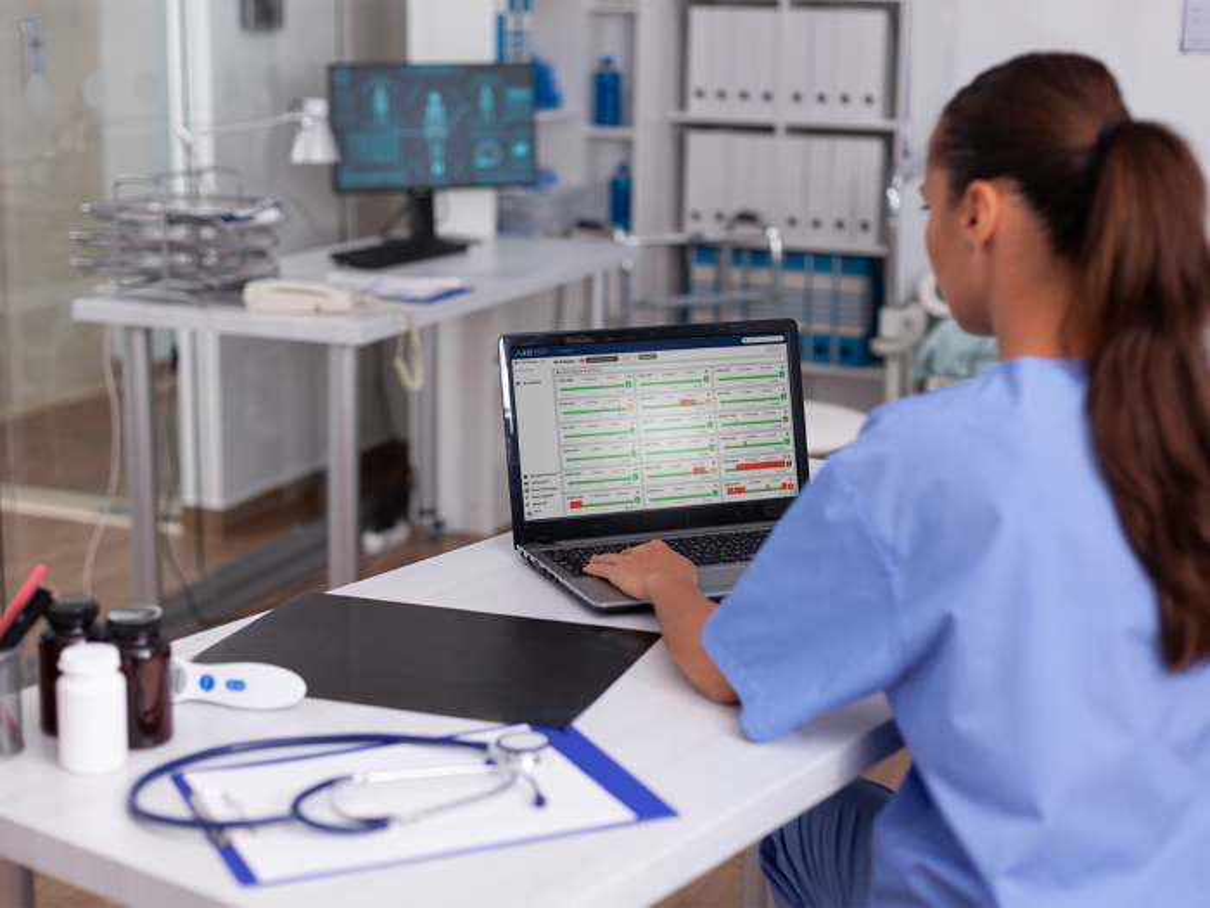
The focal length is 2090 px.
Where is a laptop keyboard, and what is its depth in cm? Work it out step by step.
Location: (676, 543)
Endpoints: (543, 554), (768, 537)
Size in pixels = sqrt((768 - 543)^2 + (554 - 537)^2) = 226 px
True size ≈ 24.3 cm
Distance = focal length * true size / size in pixels = 2090 * 24.3 / 226 = 224.7 cm
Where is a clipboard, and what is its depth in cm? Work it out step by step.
Location: (433, 837)
Endpoints: (194, 813), (664, 803)
Size in pixels = sqrt((664 - 194)^2 + (813 - 803)^2) = 470 px
True size ≈ 37.7 cm
Distance = focal length * true size / size in pixels = 2090 * 37.7 / 470 = 167.6 cm
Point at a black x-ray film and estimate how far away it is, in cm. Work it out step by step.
Location: (438, 659)
Endpoints: (199, 656), (621, 673)
Size in pixels = sqrt((621 - 199)^2 + (673 - 656)^2) = 422 px
True size ≈ 39.8 cm
Distance = focal length * true size / size in pixels = 2090 * 39.8 / 422 = 197.1 cm
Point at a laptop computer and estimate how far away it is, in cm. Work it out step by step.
Location: (652, 447)
Endpoints: (510, 481), (801, 409)
Size in pixels = sqrt((801 - 510)^2 + (481 - 409)^2) = 300 px
True size ≈ 32.7 cm
Distance = focal length * true size / size in pixels = 2090 * 32.7 / 300 = 227.8 cm
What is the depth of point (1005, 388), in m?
1.72
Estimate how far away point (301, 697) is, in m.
1.87
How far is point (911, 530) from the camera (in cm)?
169.7
